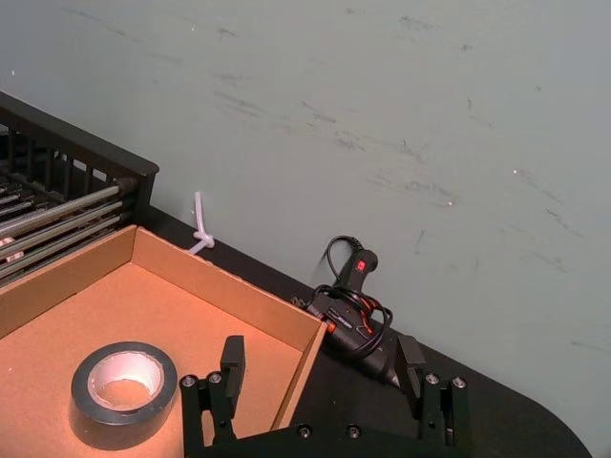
Question: How far back from the lens is the spot at [389, 229]?
Answer: approx. 39.8 cm

Question: How far back from the lens is the spot at [579, 245]?
Answer: approx. 35.2 cm

Question: How far back from the lens is the spot at [121, 100]?
Answer: approx. 43.9 cm

Question: How far back from the lens is the spot at [228, 113]?
Answer: approx. 40.3 cm

Question: How far back from the lens is the spot at [512, 152]?
Answer: approx. 34.0 cm

Question: How far back from the lens is the spot at [543, 393]?
Answer: approx. 41.5 cm

